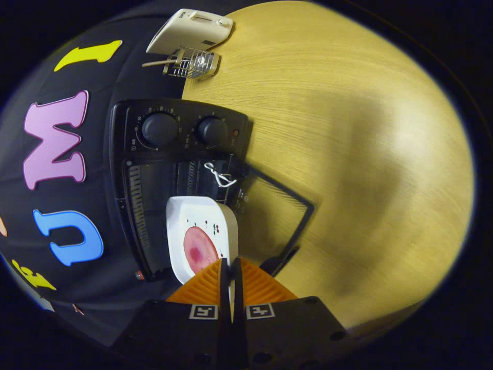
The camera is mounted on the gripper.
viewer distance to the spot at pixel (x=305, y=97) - 18.3 cm.
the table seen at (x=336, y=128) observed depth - 16.9 cm.
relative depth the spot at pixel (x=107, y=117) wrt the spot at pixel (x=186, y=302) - 29.8 cm.
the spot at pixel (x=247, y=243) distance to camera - 30.6 cm.
